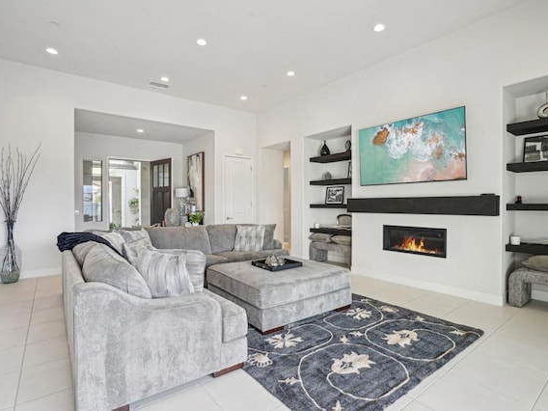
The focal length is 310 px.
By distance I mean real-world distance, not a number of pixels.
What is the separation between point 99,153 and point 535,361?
8.68m

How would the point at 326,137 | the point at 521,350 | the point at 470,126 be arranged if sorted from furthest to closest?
the point at 326,137
the point at 470,126
the point at 521,350

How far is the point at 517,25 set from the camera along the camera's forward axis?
130 inches

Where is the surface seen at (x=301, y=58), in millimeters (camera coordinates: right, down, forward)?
(412, -2189, 4619)

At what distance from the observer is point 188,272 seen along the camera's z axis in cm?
232

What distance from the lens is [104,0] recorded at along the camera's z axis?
331cm

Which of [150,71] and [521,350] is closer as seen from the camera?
[521,350]

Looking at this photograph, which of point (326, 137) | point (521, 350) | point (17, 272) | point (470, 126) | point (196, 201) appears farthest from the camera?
point (196, 201)

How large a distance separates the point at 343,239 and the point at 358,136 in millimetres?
1788

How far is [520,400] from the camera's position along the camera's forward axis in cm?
184

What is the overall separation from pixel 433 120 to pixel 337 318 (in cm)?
282

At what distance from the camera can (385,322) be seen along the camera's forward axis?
119 inches

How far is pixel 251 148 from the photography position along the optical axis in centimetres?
744

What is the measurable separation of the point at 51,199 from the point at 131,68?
2.51 m

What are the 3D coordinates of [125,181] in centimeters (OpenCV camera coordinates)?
(-463, -74, 988)

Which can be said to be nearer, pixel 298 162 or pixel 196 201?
pixel 298 162

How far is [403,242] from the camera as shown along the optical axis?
14.8 ft

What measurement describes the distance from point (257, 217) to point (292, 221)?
135 cm

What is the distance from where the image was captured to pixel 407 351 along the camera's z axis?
8.00ft

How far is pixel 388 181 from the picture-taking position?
4.58 metres

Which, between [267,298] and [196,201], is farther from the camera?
[196,201]

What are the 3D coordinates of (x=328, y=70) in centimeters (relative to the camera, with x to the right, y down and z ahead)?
(89, -219, 504)

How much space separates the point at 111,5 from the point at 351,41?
287 centimetres
